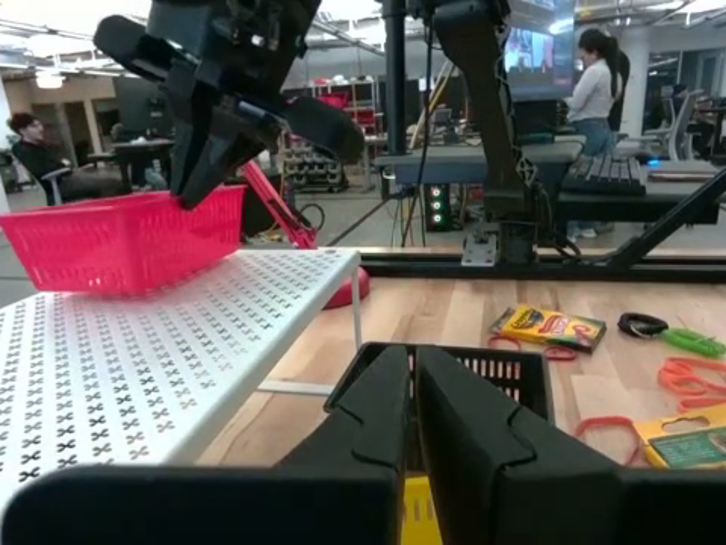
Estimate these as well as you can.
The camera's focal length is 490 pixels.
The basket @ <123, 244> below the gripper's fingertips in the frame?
no
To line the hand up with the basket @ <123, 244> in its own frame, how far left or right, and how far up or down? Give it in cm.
left 16.2, then down 2.9
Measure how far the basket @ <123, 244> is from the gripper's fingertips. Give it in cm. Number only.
25.4
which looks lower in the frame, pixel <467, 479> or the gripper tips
pixel <467, 479>
